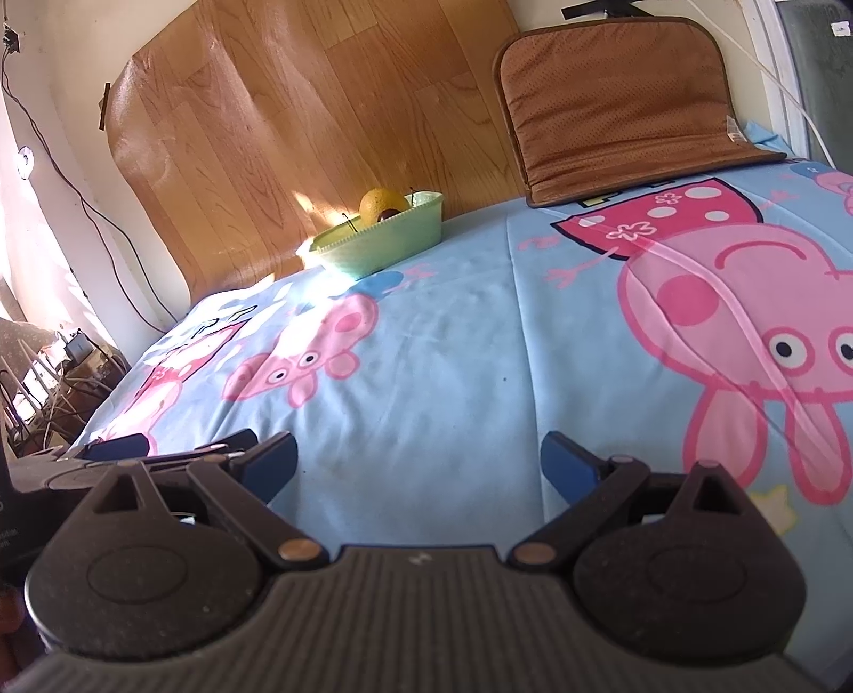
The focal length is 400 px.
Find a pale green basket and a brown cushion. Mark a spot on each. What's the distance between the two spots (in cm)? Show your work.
Pale green basket: pixel (345, 251), depth ≈ 43.2 cm
Brown cushion: pixel (611, 104), depth ≈ 44.3 cm
Gap across the image ≈ 42.8 cm
Depth gap = 44.3 - 43.2 = 1.1 cm
Distance = √(gap across the image² + depth gap²) = √(42.8² + 1.1²) = 42.8 cm
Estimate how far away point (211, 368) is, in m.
0.409
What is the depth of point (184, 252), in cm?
71.6
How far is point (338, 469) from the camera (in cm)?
20.5
